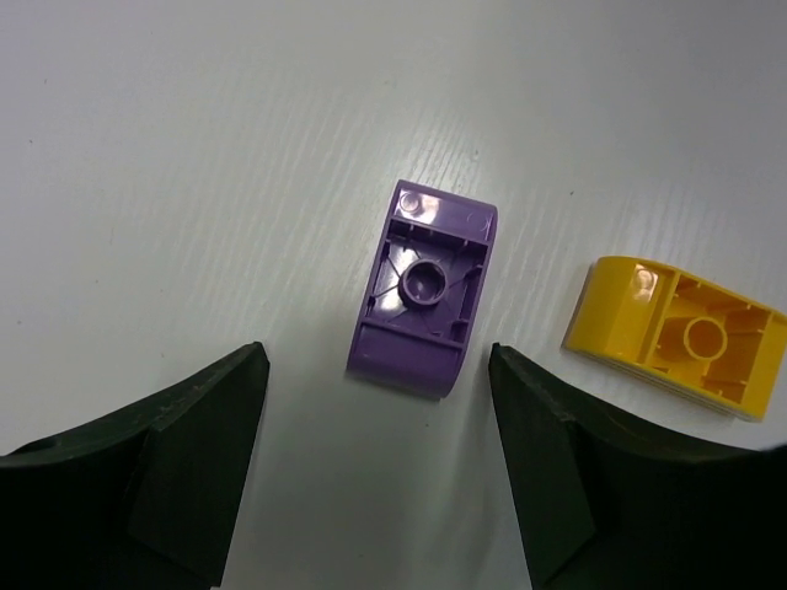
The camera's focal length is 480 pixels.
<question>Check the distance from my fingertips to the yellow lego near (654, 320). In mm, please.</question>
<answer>Roughly 82 millimetres.</answer>
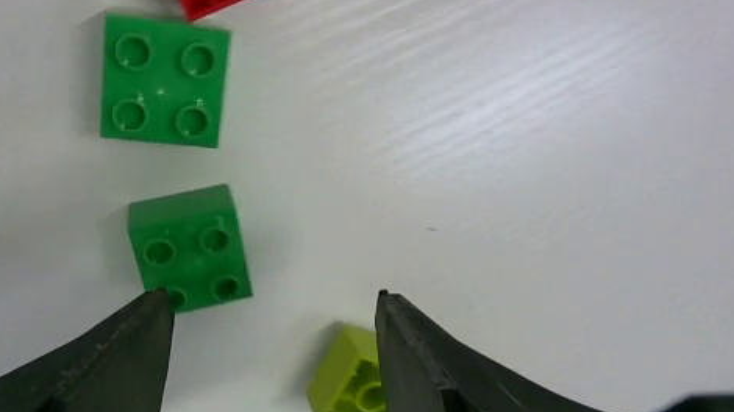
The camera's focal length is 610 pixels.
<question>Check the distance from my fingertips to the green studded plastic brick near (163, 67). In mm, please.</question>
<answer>Roughly 67 millimetres.</answer>
